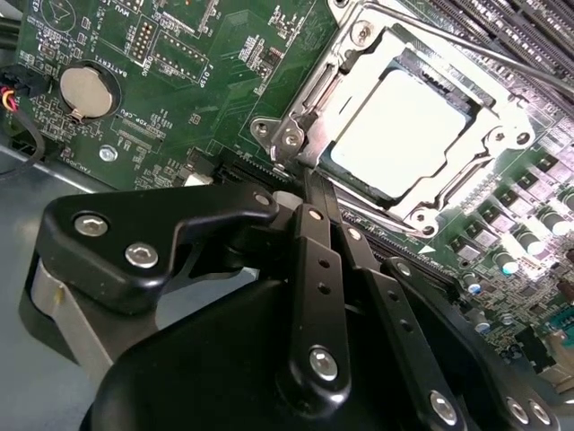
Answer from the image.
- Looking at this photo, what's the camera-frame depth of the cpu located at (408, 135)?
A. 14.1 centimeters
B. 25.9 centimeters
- A
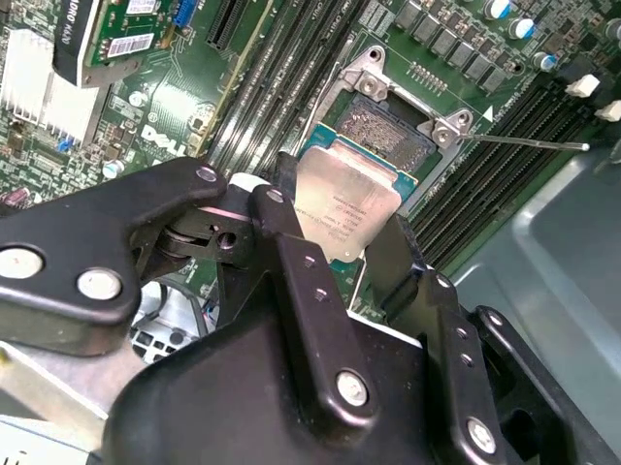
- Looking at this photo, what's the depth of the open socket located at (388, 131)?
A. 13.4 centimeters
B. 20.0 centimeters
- B
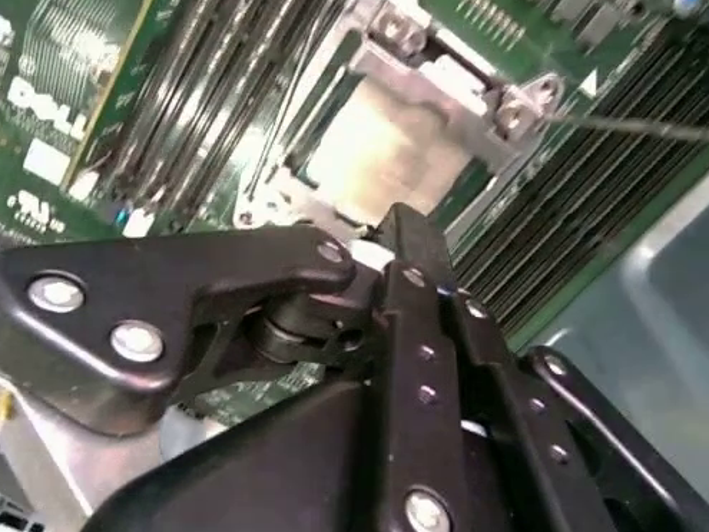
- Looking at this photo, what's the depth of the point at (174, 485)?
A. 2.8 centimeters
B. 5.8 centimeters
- B
